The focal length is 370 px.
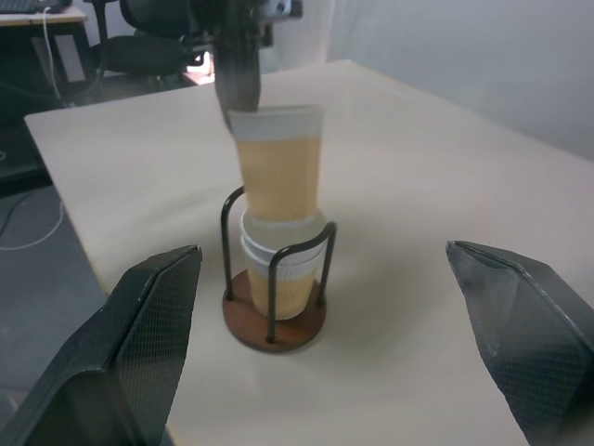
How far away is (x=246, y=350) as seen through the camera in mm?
330

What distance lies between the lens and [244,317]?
0.340 m

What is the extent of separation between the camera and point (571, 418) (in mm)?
62

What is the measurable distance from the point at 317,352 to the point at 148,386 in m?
0.282

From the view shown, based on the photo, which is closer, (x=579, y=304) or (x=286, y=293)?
(x=579, y=304)

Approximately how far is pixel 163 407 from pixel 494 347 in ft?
0.234

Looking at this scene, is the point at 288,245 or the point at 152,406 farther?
the point at 288,245

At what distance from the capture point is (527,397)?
7.0 cm

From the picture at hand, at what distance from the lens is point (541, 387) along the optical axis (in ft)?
0.218

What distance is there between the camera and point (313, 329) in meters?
0.335

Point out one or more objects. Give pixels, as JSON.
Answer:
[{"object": "office chair", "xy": [153, 36]}]

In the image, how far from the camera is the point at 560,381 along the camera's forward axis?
0.062 metres

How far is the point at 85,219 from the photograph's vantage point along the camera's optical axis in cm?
45.7

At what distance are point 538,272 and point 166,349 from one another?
7.7cm

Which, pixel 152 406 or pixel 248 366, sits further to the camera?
pixel 248 366

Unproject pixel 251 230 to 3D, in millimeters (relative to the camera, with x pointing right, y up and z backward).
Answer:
(-30, -6, -272)

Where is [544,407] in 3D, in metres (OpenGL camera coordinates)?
(0.046, -0.034, -0.066)

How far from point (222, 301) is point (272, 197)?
16.0 centimetres
